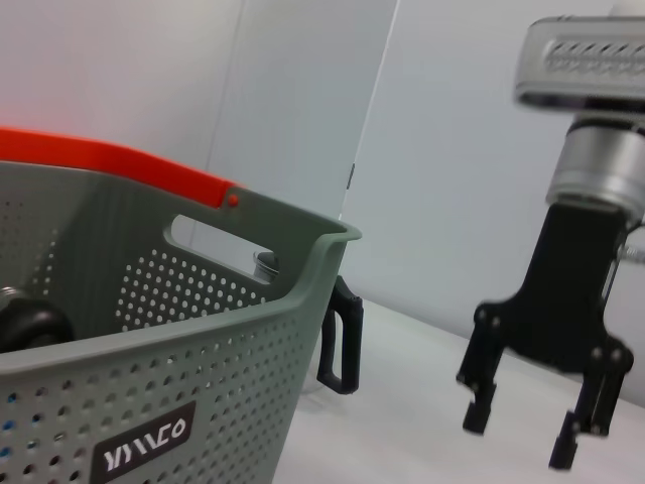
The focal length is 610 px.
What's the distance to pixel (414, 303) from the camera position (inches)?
around 38.6 in
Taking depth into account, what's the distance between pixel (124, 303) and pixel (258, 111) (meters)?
around 0.299 m
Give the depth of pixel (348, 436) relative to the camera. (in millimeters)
around 540 mm
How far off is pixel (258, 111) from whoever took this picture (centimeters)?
around 70.6 cm
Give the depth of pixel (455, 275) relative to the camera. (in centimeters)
around 94.9 cm
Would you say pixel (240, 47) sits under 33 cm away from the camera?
no
